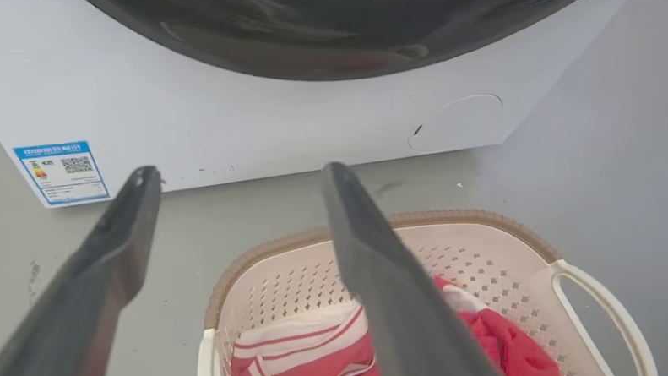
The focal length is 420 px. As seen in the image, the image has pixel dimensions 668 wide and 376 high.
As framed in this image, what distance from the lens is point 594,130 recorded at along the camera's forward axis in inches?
29.01

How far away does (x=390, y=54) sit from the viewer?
0.346 m

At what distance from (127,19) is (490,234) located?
1.158ft

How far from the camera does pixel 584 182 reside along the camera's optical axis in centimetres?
66.7

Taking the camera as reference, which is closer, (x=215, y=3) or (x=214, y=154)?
(x=215, y=3)

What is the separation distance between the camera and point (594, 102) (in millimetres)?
776

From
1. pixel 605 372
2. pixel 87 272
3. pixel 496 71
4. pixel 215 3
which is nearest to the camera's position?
pixel 87 272

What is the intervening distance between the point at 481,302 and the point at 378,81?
242mm

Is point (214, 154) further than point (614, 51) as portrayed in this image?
No

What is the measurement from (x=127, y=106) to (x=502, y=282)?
0.390m

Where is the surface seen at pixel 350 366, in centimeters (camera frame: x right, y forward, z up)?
(1.5, 42.1, -16.9)

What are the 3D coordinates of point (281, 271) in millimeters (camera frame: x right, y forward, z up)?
(-46, 375, -74)

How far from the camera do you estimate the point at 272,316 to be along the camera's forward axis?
44.2cm

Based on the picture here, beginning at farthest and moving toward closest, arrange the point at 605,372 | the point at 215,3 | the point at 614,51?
1. the point at 614,51
2. the point at 605,372
3. the point at 215,3

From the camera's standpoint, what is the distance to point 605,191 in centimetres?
66.6

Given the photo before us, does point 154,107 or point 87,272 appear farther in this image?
point 154,107

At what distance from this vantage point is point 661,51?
0.896 metres

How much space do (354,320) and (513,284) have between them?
0.152 m

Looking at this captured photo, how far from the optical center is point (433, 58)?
0.362 m

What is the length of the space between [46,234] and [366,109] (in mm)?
420

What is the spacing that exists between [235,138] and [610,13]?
0.409 meters

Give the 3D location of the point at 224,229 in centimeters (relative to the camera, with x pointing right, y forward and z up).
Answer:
(-13.8, 51.8, -5.2)

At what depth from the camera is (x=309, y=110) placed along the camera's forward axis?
0.443 metres
